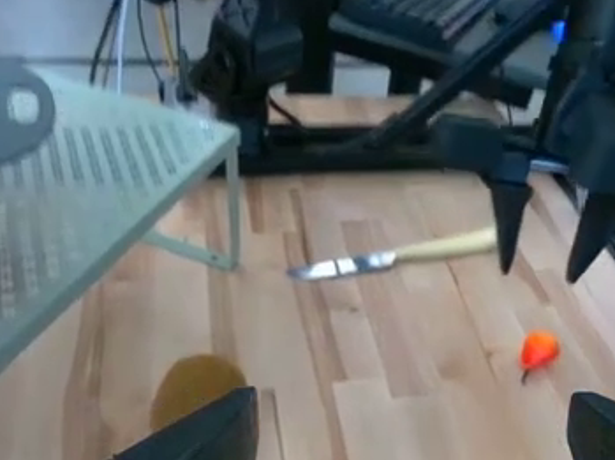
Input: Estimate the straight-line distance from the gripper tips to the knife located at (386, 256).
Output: 432 mm
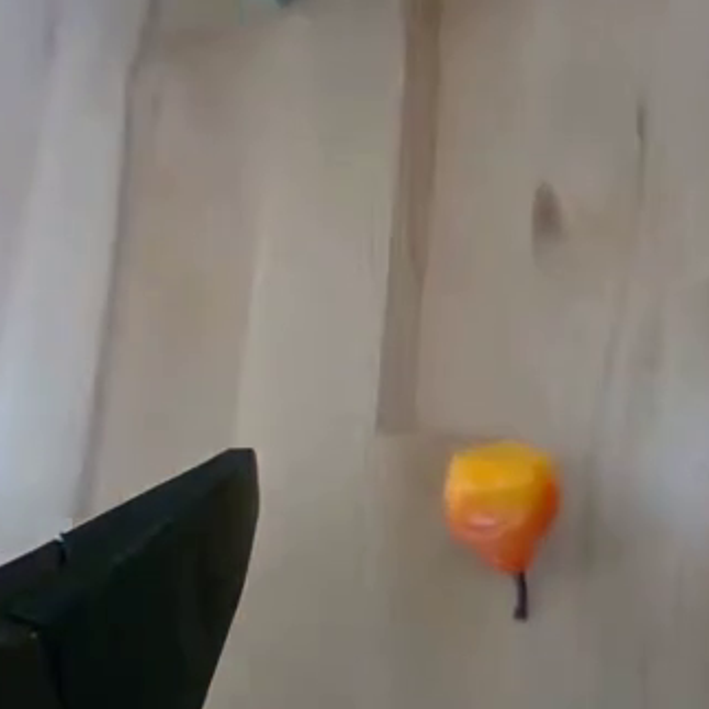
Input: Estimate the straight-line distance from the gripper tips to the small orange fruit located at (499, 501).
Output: 64 mm
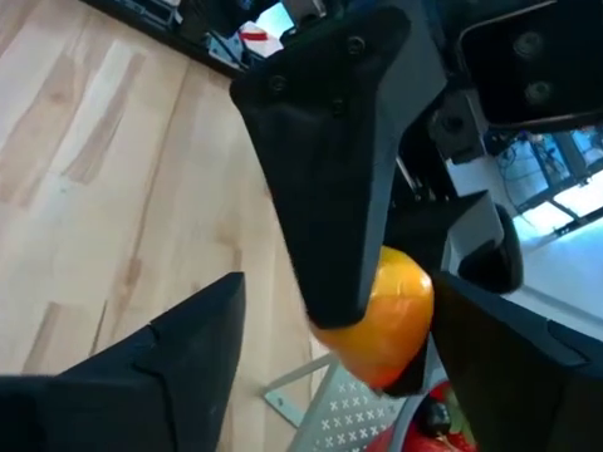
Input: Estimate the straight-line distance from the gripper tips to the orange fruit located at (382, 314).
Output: 21 mm
